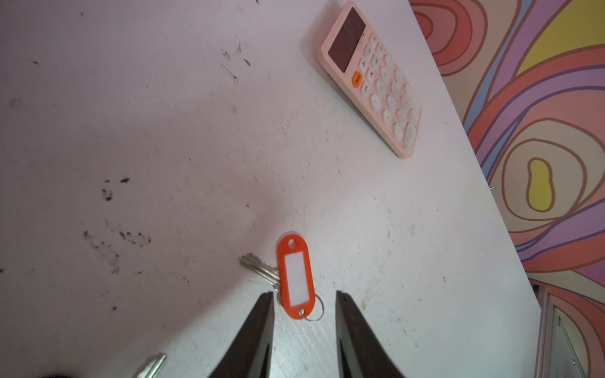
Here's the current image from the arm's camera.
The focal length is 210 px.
**how far should the hand go to the side and up or down to be in front of the pink calculator near 377,81
Tell me briefly.**
About 2.9 in to the right and 3.1 in up.

**Tool tip moves 3 in along its heading. Still short of the pink calculator near 377,81 afterwards?**
Yes

